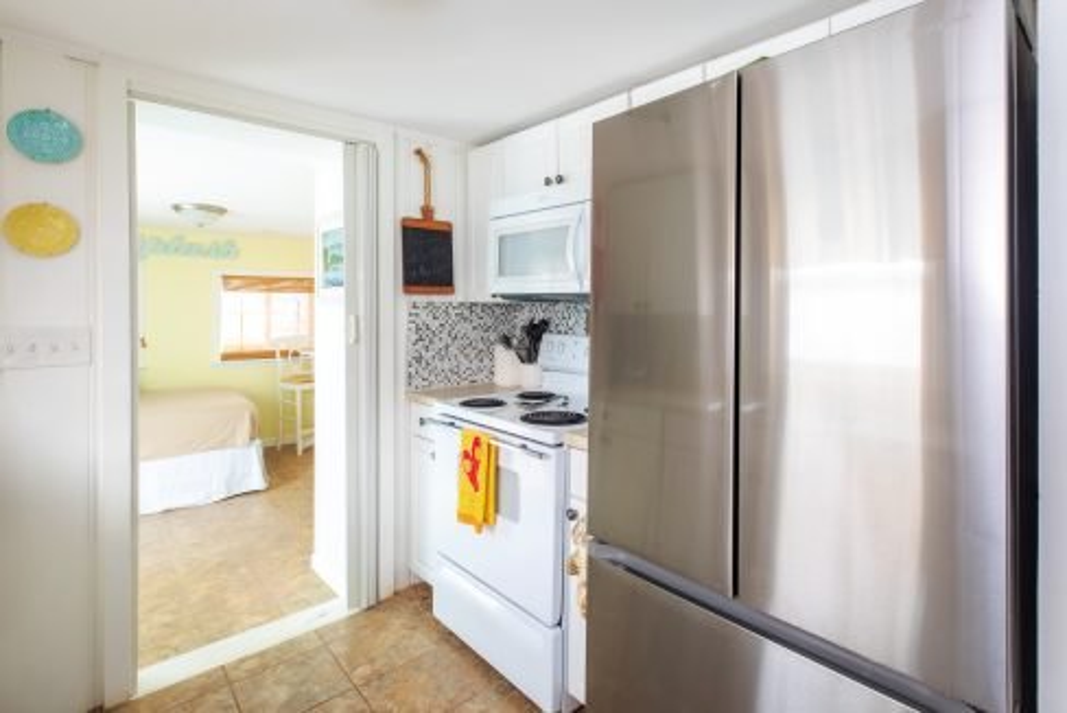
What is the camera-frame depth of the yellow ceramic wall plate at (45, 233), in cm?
163.5
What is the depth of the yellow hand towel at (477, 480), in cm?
195.1
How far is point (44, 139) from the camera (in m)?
1.63
